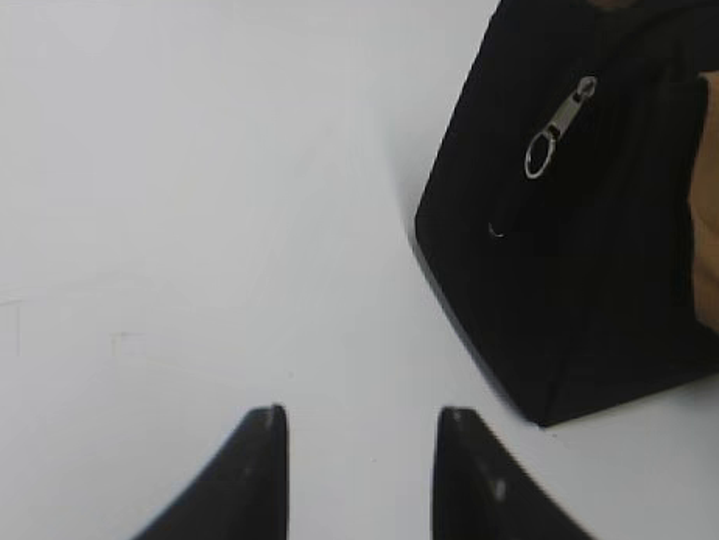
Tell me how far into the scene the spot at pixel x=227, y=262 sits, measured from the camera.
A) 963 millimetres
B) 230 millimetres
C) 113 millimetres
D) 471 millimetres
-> D) 471 millimetres
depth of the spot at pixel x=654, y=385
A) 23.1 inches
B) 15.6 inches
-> B) 15.6 inches
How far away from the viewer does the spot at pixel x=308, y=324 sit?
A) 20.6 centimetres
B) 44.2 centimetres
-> B) 44.2 centimetres
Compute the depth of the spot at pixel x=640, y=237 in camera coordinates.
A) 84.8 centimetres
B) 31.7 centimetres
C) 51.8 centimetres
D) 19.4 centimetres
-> B) 31.7 centimetres
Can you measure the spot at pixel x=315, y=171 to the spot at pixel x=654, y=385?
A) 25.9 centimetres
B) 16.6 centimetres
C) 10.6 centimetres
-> A) 25.9 centimetres
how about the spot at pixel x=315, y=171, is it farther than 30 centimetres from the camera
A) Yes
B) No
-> A) Yes
